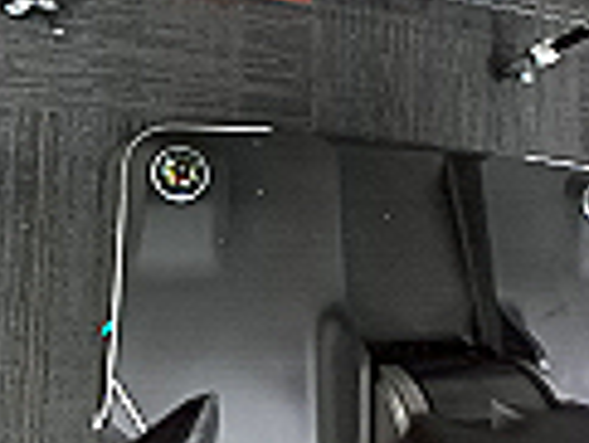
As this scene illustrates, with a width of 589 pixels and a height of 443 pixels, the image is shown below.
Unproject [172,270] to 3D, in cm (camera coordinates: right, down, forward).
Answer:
(-11.5, 4.6, 40.4)

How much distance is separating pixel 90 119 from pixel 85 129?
0.017 metres

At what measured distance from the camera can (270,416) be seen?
40.2cm

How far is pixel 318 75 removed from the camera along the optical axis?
78.7 cm

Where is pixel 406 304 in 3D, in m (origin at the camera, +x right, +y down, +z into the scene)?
(0.128, 0.095, 0.506)

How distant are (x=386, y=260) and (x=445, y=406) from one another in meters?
0.183

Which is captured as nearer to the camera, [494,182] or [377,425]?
[377,425]

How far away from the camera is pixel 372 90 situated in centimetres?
82.0

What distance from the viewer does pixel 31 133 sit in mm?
621

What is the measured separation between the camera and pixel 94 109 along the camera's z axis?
0.654 metres

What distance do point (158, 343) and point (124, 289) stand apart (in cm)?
5.8

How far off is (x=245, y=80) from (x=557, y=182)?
49.0 cm

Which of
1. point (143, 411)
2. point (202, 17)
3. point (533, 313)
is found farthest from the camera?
point (202, 17)

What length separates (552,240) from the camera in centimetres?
56.2

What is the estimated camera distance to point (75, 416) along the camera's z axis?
23.92 inches

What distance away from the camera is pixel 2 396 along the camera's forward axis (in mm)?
579

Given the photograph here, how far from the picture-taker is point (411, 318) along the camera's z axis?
0.502m

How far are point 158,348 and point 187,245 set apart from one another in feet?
0.320

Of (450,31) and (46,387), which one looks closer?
(46,387)

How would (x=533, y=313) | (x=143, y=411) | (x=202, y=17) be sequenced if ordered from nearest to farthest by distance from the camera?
(x=143, y=411)
(x=533, y=313)
(x=202, y=17)

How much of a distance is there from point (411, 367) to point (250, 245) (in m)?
0.189

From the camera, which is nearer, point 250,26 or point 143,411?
point 143,411

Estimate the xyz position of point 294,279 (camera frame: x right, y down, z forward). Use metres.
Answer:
(0.000, 0.059, 0.441)
